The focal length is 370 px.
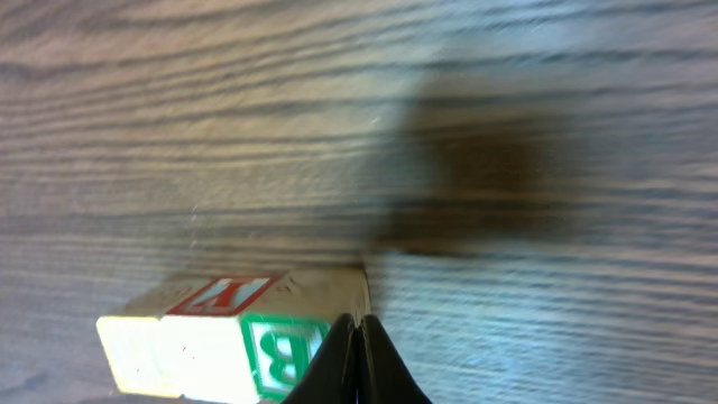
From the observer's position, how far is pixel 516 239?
0.344 feet

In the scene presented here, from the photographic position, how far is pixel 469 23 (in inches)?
3.74

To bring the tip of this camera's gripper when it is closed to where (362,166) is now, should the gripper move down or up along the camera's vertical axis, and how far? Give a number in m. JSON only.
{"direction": "up", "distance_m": 0.045}

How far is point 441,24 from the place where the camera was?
0.318ft

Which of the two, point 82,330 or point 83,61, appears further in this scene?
point 82,330

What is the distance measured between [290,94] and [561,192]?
0.278 ft

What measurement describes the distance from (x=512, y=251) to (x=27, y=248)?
8.66 inches

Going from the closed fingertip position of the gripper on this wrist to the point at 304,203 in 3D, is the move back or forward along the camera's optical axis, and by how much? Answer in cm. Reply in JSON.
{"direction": "forward", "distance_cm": 2.9}

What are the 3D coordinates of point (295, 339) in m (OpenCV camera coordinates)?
(-0.017, 0.038, 0.101)

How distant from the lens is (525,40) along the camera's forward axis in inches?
3.63

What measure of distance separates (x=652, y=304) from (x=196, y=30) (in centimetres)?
16.0

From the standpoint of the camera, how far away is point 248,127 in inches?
4.84

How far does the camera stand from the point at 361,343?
7.7 cm

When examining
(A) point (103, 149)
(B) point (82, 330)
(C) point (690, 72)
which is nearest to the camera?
(C) point (690, 72)

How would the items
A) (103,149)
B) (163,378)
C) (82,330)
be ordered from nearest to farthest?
(163,378) < (103,149) < (82,330)

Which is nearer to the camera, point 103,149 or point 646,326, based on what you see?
point 646,326

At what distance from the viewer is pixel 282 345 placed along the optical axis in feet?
0.34

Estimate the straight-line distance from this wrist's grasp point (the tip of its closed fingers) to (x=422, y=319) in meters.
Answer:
0.03

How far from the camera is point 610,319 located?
0.335ft

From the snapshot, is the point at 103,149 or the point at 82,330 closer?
the point at 103,149

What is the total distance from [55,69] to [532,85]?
174 millimetres

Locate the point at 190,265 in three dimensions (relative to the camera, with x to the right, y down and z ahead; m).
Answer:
(-0.067, 0.026, 0.147)

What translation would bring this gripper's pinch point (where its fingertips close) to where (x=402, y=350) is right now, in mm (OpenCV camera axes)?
(16, 17, 31)

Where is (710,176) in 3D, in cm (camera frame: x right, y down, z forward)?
(8.6, -0.6, 8.7)

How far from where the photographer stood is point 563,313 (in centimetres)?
10.6

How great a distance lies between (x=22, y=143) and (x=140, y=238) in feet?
0.23
